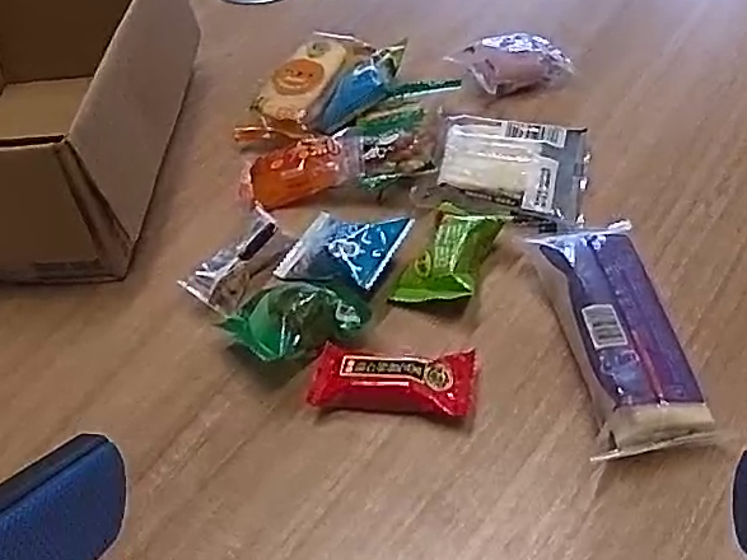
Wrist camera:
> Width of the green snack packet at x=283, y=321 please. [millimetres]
I'd estimate 37 millimetres.
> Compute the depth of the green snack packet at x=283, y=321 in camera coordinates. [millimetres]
Estimated at 419 millimetres.
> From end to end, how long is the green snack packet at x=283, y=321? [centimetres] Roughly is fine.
around 5 centimetres
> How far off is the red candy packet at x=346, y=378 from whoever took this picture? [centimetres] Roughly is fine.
It's roughly 42 centimetres from the lens.
